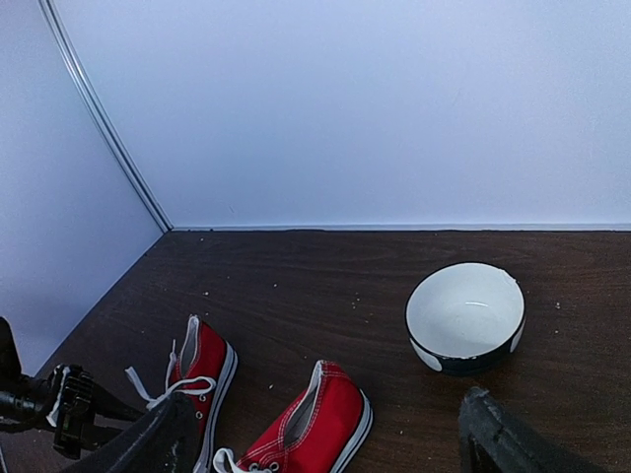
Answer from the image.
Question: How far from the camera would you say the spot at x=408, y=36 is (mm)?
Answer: 352

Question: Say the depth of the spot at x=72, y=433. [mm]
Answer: 225

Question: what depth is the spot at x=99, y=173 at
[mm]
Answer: 742

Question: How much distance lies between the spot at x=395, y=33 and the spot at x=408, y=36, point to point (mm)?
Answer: 17

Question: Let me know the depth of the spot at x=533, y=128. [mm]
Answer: 344

